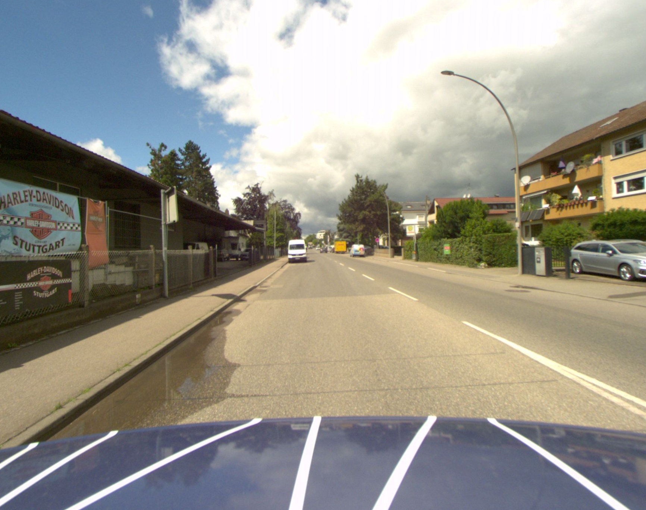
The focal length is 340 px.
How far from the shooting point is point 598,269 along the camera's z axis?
1399 centimetres

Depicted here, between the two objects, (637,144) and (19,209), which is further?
(637,144)

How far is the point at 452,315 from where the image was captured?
781 centimetres

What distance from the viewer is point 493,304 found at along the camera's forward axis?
9.32 metres

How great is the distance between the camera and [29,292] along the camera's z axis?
17.6ft

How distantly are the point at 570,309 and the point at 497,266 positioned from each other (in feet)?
42.2

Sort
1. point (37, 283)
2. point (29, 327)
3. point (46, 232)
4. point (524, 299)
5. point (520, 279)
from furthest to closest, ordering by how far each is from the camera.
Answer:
point (520, 279) > point (524, 299) > point (46, 232) > point (29, 327) > point (37, 283)

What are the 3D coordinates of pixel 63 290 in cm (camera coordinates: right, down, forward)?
(-473, 65, 614)

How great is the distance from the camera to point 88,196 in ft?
48.6

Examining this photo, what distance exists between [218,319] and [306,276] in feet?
37.8

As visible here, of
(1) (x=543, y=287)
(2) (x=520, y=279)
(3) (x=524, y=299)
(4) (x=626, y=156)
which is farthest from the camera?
(4) (x=626, y=156)

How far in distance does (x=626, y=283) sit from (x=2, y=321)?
17148 millimetres

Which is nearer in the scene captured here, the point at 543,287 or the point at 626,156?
the point at 543,287

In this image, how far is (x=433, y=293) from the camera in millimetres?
11488

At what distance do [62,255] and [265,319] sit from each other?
4761 millimetres

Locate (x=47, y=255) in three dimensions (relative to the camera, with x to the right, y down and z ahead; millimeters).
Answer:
(-5860, 15, 7133)

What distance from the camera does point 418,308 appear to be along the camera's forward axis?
8.78 metres

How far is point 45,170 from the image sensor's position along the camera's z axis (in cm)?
1239

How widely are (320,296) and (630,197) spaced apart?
24847 mm

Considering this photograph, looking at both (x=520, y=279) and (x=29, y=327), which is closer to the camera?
(x=29, y=327)

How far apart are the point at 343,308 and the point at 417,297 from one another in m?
2.77

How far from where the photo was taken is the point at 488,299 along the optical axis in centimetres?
1022

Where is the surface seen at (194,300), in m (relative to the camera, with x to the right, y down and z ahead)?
(-4.07, 1.43, 10.69)
